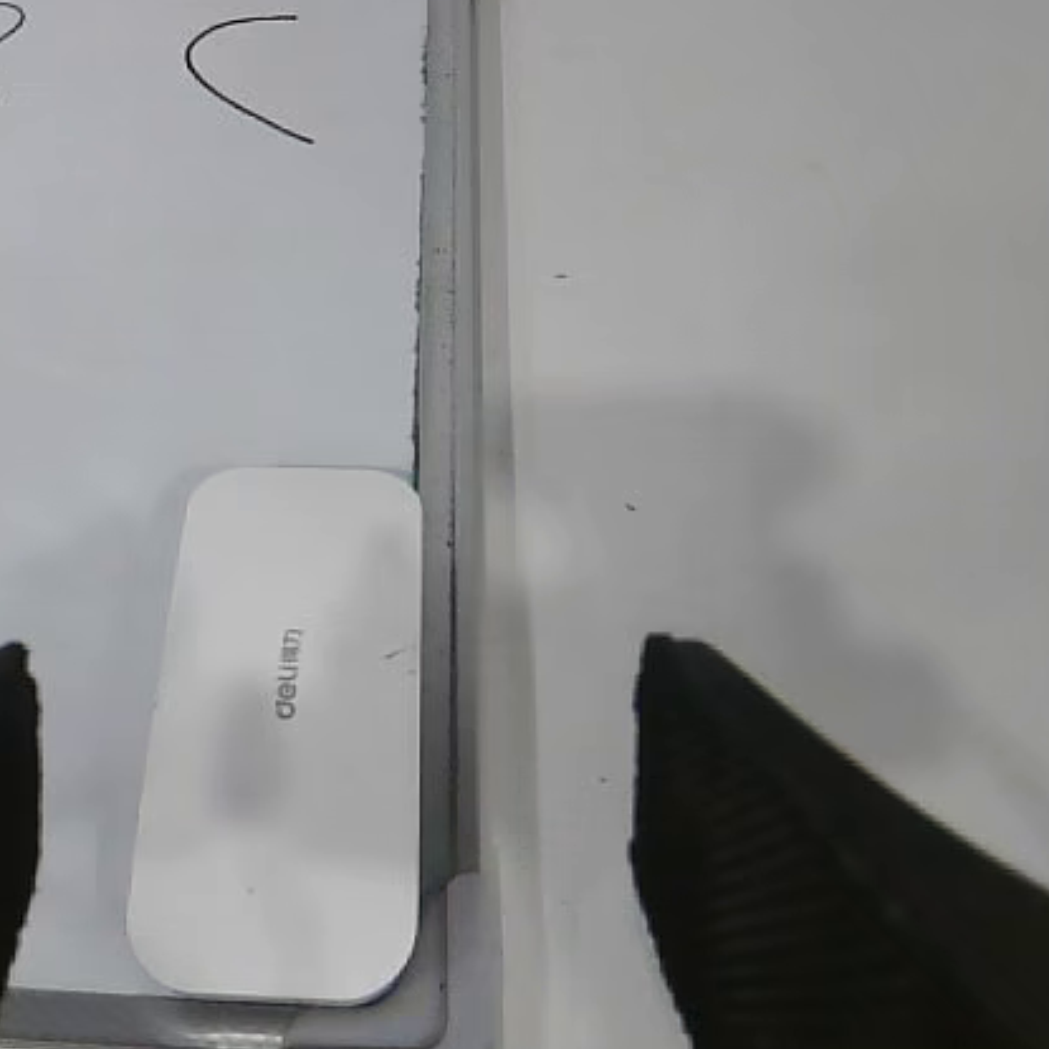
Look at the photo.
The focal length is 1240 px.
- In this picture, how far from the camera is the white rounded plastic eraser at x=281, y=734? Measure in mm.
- Roughly 280 mm from the viewpoint.
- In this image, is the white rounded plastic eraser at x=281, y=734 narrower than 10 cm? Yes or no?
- yes
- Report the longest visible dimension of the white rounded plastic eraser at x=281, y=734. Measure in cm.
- I'd put the white rounded plastic eraser at x=281, y=734 at 13.3 cm.
